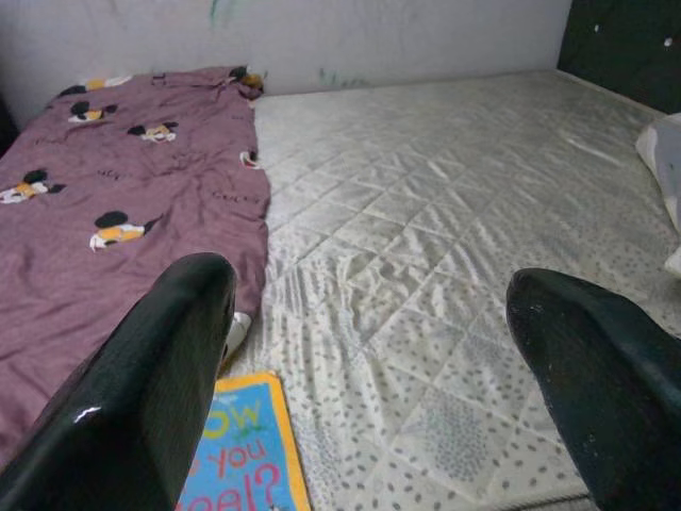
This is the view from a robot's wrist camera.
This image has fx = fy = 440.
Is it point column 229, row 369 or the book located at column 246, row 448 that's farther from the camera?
point column 229, row 369
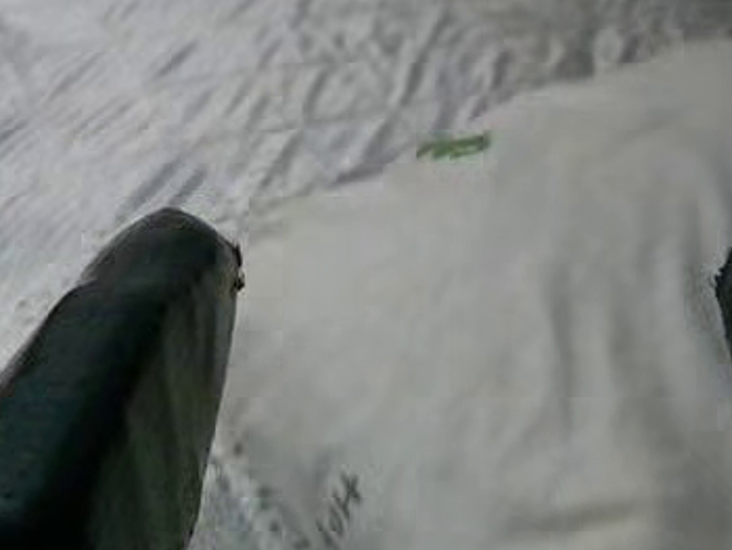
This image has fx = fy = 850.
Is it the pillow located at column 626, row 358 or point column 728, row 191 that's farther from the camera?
point column 728, row 191
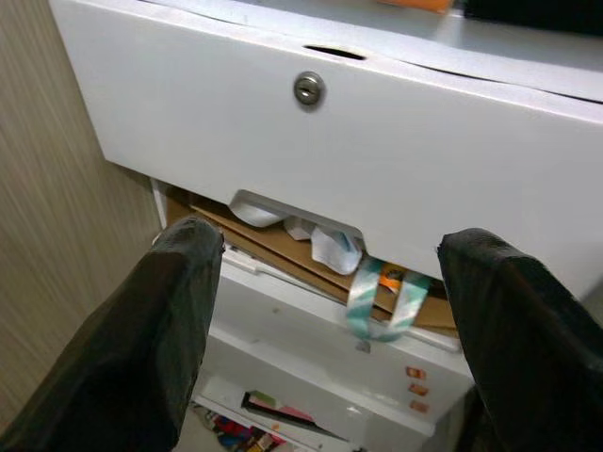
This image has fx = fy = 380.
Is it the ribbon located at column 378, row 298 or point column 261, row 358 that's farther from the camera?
point column 261, row 358
